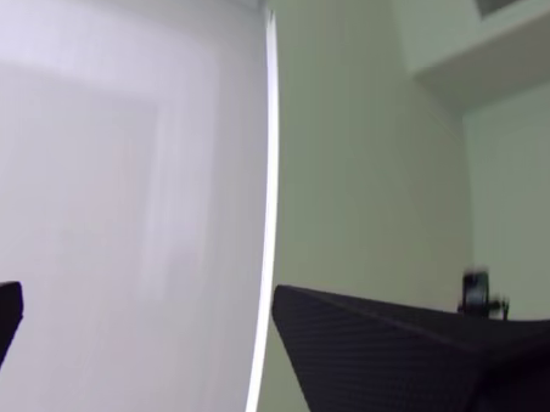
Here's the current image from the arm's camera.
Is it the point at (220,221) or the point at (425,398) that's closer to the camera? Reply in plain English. Closer: the point at (425,398)
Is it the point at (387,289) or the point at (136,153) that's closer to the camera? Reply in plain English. Closer: the point at (136,153)
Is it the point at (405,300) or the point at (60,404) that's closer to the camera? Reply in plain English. Closer: the point at (60,404)
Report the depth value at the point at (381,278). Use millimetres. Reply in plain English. That's 1007 mm.
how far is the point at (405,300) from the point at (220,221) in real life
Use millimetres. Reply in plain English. Estimated: 619 mm.
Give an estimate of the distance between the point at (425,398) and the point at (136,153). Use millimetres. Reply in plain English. Somewhere around 636 mm.
